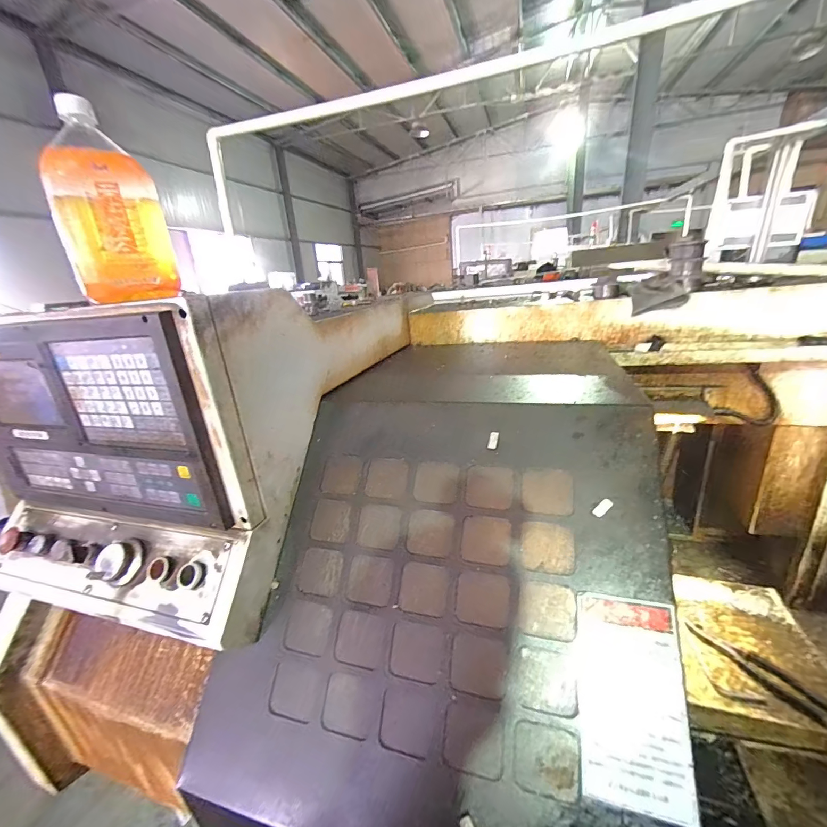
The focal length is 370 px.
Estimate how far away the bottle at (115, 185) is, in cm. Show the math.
Edges: (65, 92), (132, 301)
Actual span: about 24.1 cm
Apparent span = sqrt((132 - 65)^2 + (301 - 92)^2) = 219 px
Distance from the camera = focal length * actual span / apparent span = 370 * 24.1 / 219 = 40.7 cm
